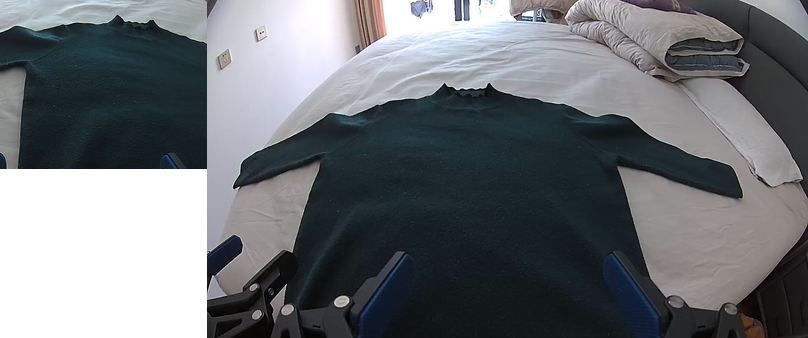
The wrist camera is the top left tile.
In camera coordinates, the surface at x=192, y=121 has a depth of 28.1 cm.
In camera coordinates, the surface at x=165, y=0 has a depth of 80.6 cm.
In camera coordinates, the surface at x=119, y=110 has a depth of 28.3 cm.
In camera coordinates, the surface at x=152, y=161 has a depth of 22.6 cm.
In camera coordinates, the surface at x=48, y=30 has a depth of 43.9 cm.
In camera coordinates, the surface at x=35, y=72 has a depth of 31.9 cm.
